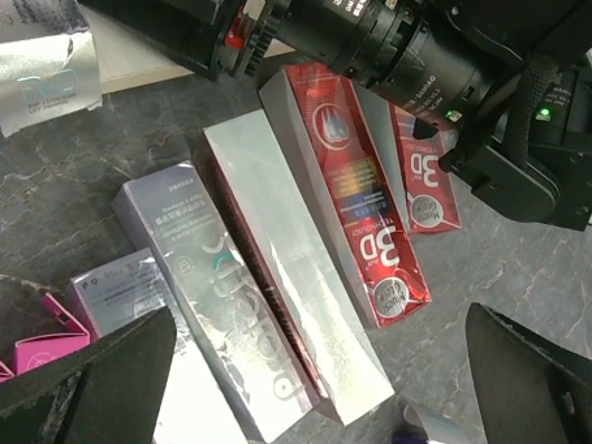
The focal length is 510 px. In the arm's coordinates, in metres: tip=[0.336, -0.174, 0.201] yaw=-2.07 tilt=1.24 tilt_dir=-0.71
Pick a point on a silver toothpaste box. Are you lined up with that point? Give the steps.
Silver toothpaste box: pixel (168, 215)
Spot straight below the gripper: (160, 367)
Offset right in the picture: about -0.013 m
Offset up in the picture: about 0.081 m
Picture right, in the arm's axes = (cos(yaw), sin(yaw)) = (cos(-2.07), sin(-2.07)) = (-0.479, -0.878)
Picture up, in the arm's axes = (-sin(yaw), cos(yaw)) = (0.878, -0.479)
Move = offset right * picture right + offset up * picture up = -0.013 * (-0.479, -0.878) + 0.081 * (0.878, -0.479) = (0.077, -0.027) m
Goal = tip + move = (0.336, -0.174) + (0.077, -0.027) = (0.413, -0.201) m
Distance to move = sqrt(0.077^2 + (-0.027)^2) = 0.082 m
Lined up (within 0.02 m)? 0.082 >= 0.02, so no
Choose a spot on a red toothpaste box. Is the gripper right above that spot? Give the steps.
Red toothpaste box: pixel (312, 107)
Spot straight below the gripper: (160, 367)
Offset right in the picture: about 0.079 m
Offset up in the picture: about 0.181 m
Picture right, in the arm's axes = (cos(yaw), sin(yaw)) = (cos(-2.07), sin(-2.07)) = (-0.479, -0.878)
Picture up, in the arm's axes = (-sin(yaw), cos(yaw)) = (0.878, -0.479)
Move = offset right * picture right + offset up * picture up = 0.079 * (-0.479, -0.878) + 0.181 * (0.878, -0.479) = (0.121, -0.156) m
Goal = tip + move = (0.336, -0.174) + (0.121, -0.156) = (0.457, -0.330) m
Distance to move = sqrt(0.121^2 + (-0.156)^2) = 0.197 m
Lined up (within 0.02 m)? 0.197 >= 0.02, so no
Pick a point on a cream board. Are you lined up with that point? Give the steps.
Cream board: pixel (130, 64)
Spot straight below the gripper: (160, 367)
Offset right in the picture: about -0.047 m
Offset up in the picture: about 0.150 m
Picture right, in the arm's axes = (cos(yaw), sin(yaw)) = (cos(-2.07), sin(-2.07)) = (-0.479, -0.878)
Picture up, in the arm's axes = (-sin(yaw), cos(yaw)) = (0.878, -0.479)
Move = offset right * picture right + offset up * picture up = -0.047 * (-0.479, -0.878) + 0.150 * (0.878, -0.479) = (0.154, -0.031) m
Goal = tip + move = (0.336, -0.174) + (0.154, -0.031) = (0.490, -0.205) m
Distance to move = sqrt(0.154^2 + (-0.031)^2) = 0.157 m
Lined up (within 0.02 m)? 0.157 >= 0.02, so no
